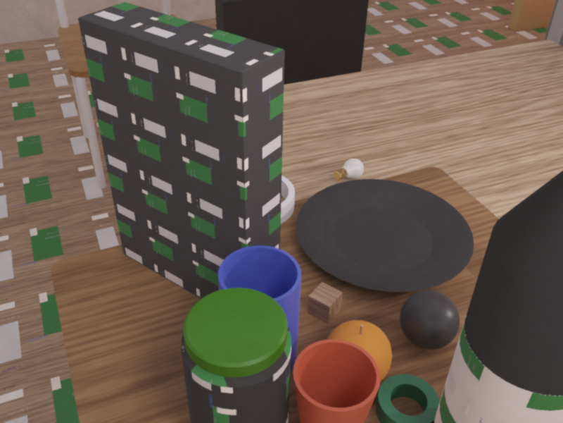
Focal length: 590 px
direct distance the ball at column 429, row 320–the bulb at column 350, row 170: 29.6 centimetres
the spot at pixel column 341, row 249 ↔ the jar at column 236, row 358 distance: 30.7 centimetres
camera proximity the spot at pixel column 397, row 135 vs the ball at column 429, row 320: the ball at column 429, row 320
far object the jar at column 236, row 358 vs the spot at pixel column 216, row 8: the spot at pixel column 216, row 8
